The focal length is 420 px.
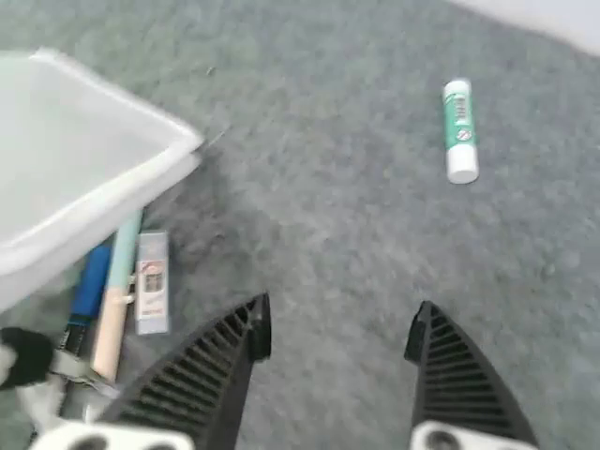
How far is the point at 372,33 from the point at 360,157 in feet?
0.447

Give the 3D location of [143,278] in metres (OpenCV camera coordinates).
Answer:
(-0.100, 0.032, 0.258)

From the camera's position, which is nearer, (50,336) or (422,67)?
(50,336)

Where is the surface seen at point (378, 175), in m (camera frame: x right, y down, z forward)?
(0.053, -0.037, 0.316)

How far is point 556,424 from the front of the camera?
25.2 centimetres

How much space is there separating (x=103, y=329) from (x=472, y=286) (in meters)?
0.233

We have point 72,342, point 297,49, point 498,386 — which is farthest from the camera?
point 297,49

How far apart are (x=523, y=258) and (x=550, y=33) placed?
233 mm

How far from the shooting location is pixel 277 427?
0.806 ft

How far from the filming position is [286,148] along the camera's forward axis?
12.68 inches

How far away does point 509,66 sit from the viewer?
0.370 meters

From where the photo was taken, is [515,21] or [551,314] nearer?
[551,314]

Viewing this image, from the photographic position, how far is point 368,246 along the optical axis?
0.958ft

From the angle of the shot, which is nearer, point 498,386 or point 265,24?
point 498,386

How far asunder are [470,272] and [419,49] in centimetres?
21.2

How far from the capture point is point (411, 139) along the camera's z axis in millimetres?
333

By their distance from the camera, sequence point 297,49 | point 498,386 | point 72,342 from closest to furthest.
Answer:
point 498,386 < point 72,342 < point 297,49

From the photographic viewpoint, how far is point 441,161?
0.323 metres

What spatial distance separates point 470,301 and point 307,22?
274mm

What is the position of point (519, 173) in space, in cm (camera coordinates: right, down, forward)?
(15.8, -3.9, 31.8)

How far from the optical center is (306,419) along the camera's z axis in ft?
0.809

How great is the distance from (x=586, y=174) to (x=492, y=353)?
0.163 metres

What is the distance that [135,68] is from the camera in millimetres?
345
